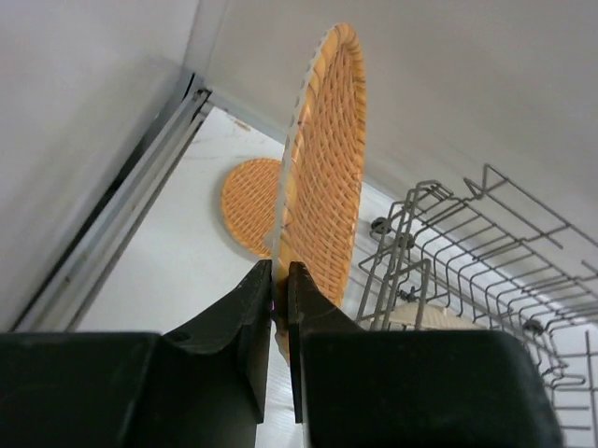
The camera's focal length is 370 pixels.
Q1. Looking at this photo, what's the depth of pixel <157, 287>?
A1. approximately 46.0 cm

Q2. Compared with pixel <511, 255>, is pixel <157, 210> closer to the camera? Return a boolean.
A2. true

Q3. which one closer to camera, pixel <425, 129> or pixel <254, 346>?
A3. pixel <254, 346>

